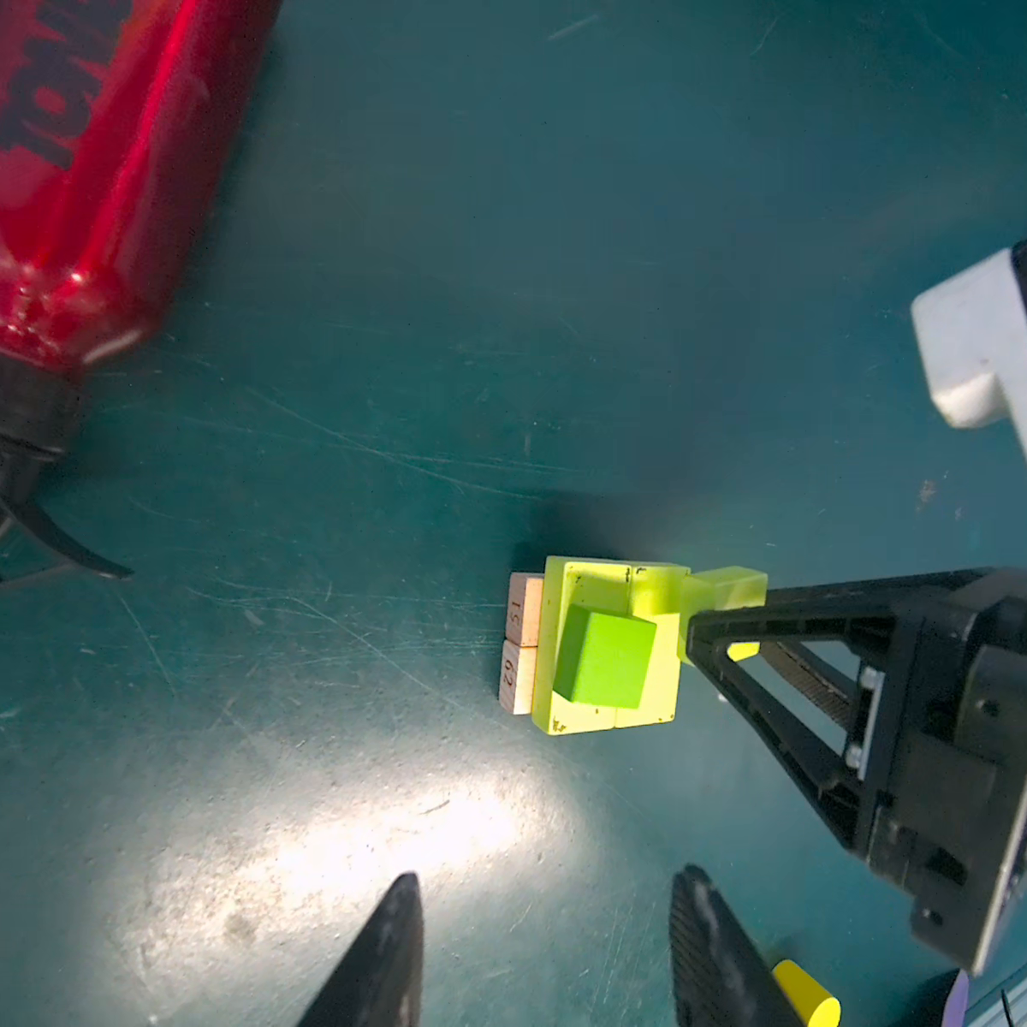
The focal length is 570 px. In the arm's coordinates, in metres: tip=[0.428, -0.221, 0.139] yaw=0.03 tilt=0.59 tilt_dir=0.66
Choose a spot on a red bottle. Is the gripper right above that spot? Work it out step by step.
Red bottle: pixel (81, 115)
Spot straight below the gripper: (368, 671)
Offset right in the picture ≈ -0.062 m
Offset up in the picture ≈ 0.131 m
Picture right, in the arm's axes = (cos(yaw), sin(yaw)) = (cos(0.03), sin(0.03)) = (1.000, 0.030)
Picture up, in the arm's axes = (-sin(yaw), cos(yaw)) = (-0.030, 1.000)
Move = offset right * picture right + offset up * picture up = -0.062 * (1.000, 0.030) + 0.131 * (-0.030, 1.000) = (-0.066, 0.129) m
Goal = tip + move = (0.428, -0.221) + (-0.066, 0.129) = (0.362, -0.092) m
Length of the move = sqrt((-0.066)^2 + 0.129^2) = 0.145 m
Lined up (within 0.02 m)? 0.145 >= 0.02, so no
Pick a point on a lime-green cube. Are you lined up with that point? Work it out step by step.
Lime-green cube: pixel (606, 647)
Spot straight below the gripper: (368, 671)
Offset right in the picture ≈ 0.072 m
Offset up in the picture ≈ 0.009 m
Picture right, in the arm's axes = (cos(yaw), sin(yaw)) = (cos(0.03), sin(0.03)) = (1.000, 0.030)
Picture up, in the arm's axes = (-sin(yaw), cos(yaw)) = (-0.030, 1.000)
Move = offset right * picture right + offset up * picture up = 0.072 * (1.000, 0.030) + 0.009 * (-0.030, 1.000) = (0.072, 0.011) m
Goal = tip + move = (0.428, -0.221) + (0.072, 0.011) = (0.500, -0.210) m
Length of the move = sqrt(0.072^2 + 0.011^2) = 0.073 m
Lined up (within 0.02 m)? 0.073 >= 0.02, so no
